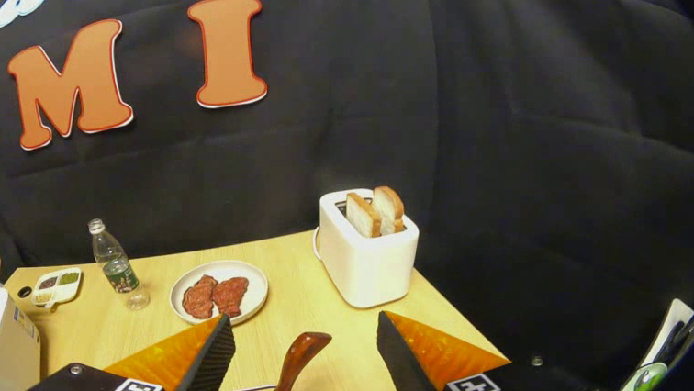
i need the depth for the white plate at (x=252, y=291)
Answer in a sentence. The distance between the camera and the white plate at (x=252, y=291) comes out to 20.4 inches.
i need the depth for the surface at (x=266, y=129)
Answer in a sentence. The distance between the camera and the surface at (x=266, y=129) comes out to 25.7 inches.
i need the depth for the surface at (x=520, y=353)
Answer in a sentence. The distance between the camera and the surface at (x=520, y=353) comes out to 25.0 inches.
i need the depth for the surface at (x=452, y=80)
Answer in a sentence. The distance between the camera and the surface at (x=452, y=80) comes out to 28.0 inches.
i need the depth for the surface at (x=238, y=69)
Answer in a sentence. The distance between the camera and the surface at (x=238, y=69) comes out to 22.4 inches.
